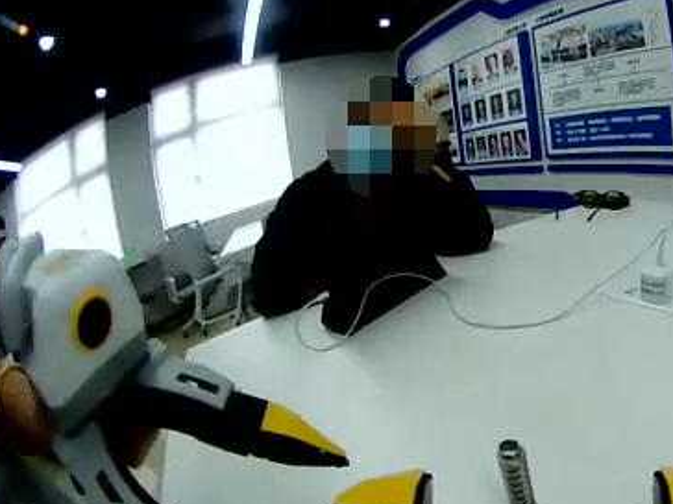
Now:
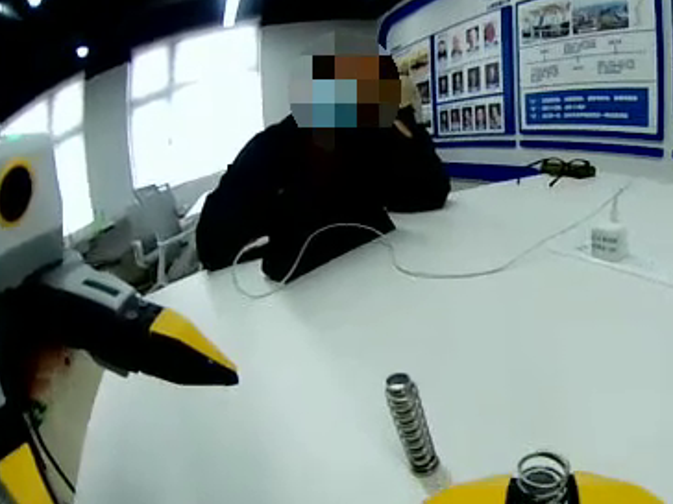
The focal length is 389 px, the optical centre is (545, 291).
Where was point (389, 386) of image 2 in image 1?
[501, 452]
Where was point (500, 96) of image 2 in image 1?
[524, 122]
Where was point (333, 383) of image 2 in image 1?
[423, 440]
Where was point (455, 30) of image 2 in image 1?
[474, 58]
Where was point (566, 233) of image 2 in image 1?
[615, 277]
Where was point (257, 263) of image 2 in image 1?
[315, 313]
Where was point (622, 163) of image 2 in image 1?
[650, 184]
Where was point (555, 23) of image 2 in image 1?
[572, 46]
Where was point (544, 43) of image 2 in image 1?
[563, 67]
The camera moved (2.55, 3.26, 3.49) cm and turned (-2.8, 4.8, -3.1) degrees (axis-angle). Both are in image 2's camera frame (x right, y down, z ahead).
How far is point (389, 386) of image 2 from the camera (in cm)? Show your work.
In image 1: (501, 452)
Lens distortion: too large to triangulate
Estimated depth ≈ 15.7 cm
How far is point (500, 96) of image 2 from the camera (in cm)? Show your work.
In image 1: (524, 122)
Lens distortion: too large to triangulate
Estimated depth ≈ 283.3 cm
